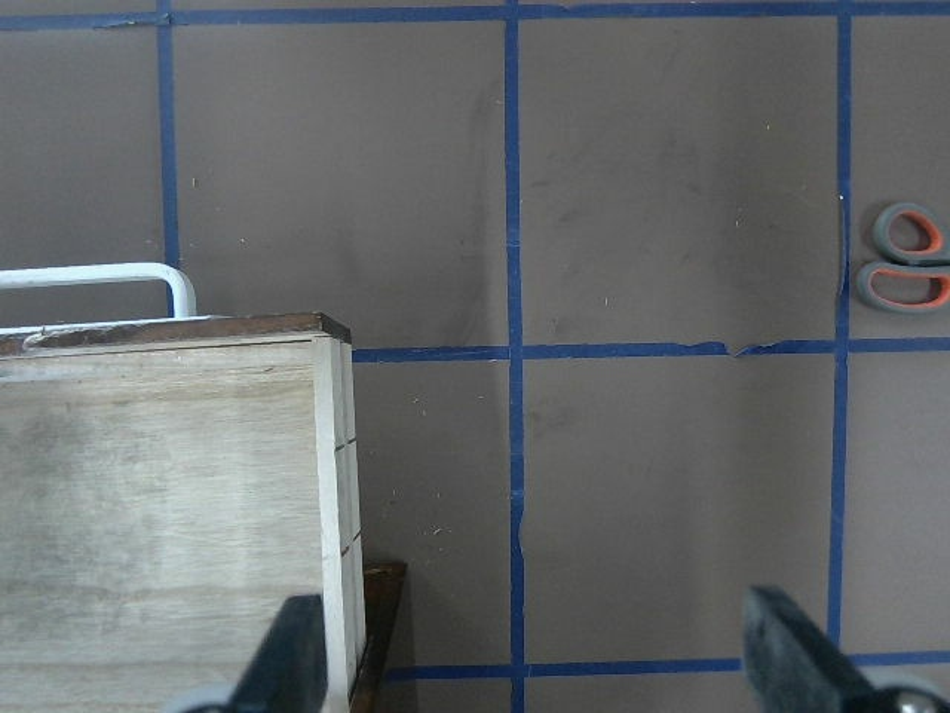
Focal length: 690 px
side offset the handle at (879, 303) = right: 27.0 centimeters
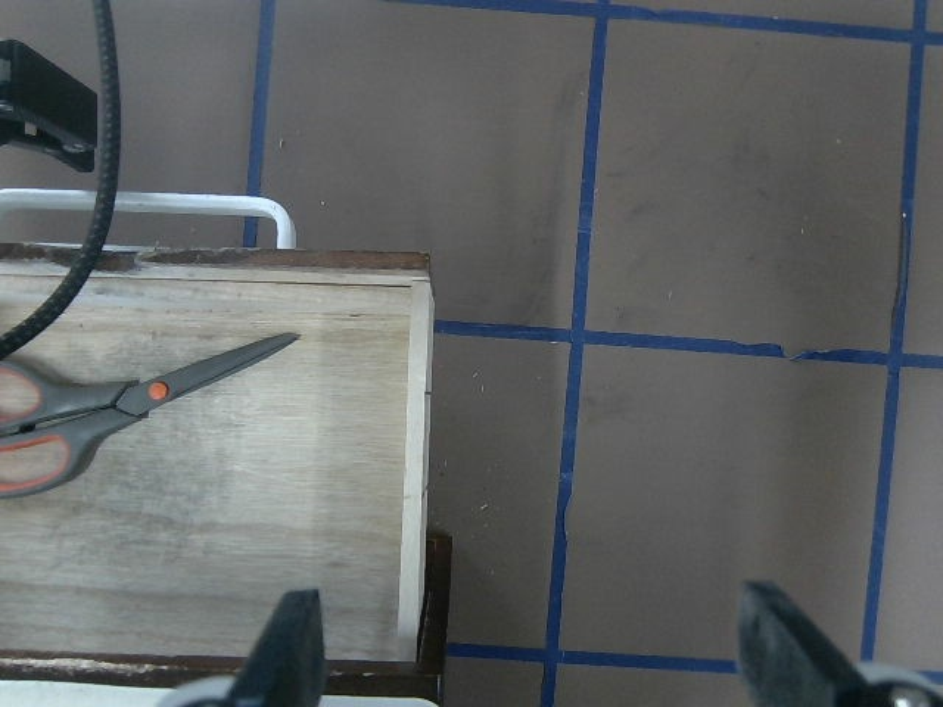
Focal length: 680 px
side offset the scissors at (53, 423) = left: 24.6 centimeters
